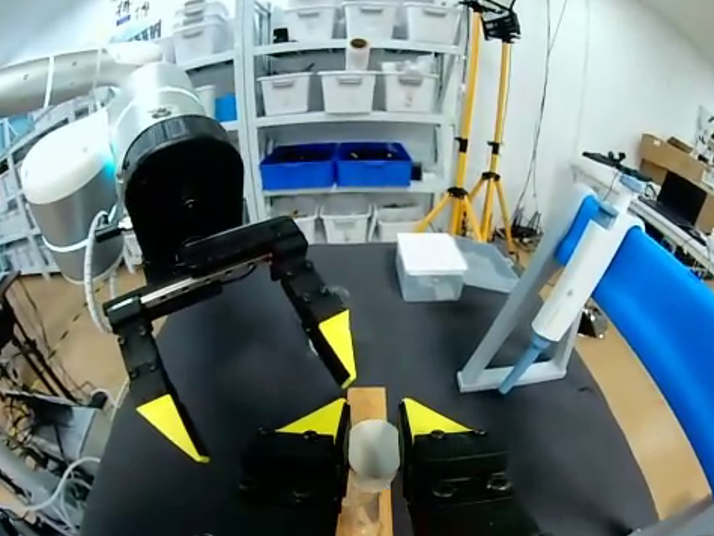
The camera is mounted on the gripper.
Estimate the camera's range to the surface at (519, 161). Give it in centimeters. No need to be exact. about 216 cm
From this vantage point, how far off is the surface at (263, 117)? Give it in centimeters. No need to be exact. about 156 cm
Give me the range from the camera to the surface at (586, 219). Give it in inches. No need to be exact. about 9 in
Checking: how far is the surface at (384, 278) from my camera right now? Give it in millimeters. about 584 mm
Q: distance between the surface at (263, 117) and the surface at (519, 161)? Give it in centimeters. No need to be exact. about 187 cm
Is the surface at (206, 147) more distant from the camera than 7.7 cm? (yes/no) yes
